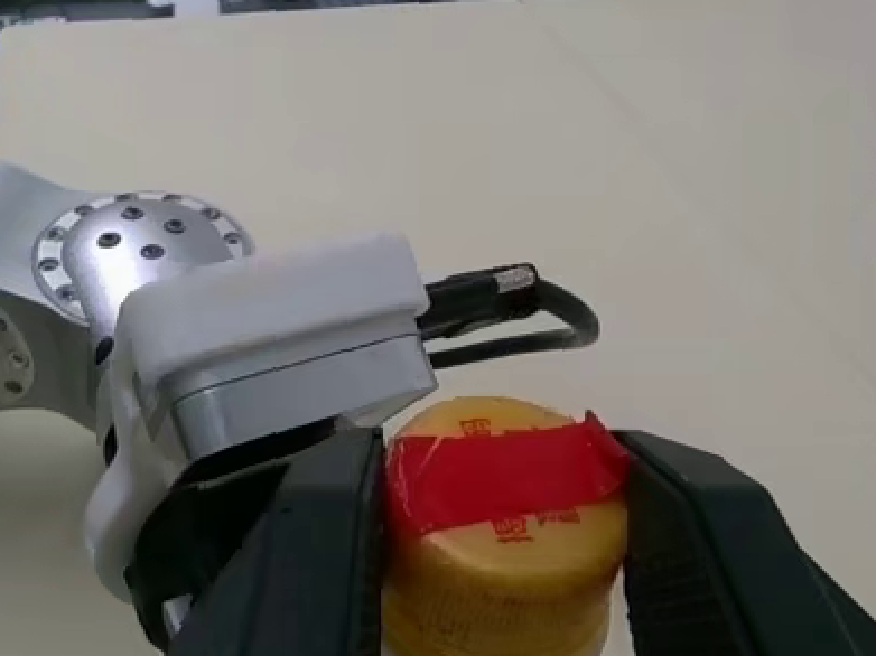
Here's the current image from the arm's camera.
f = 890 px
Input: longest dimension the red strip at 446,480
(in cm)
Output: 2.5
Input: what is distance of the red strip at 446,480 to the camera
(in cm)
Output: 9.0
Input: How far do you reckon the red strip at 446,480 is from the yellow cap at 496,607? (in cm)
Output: 1.4
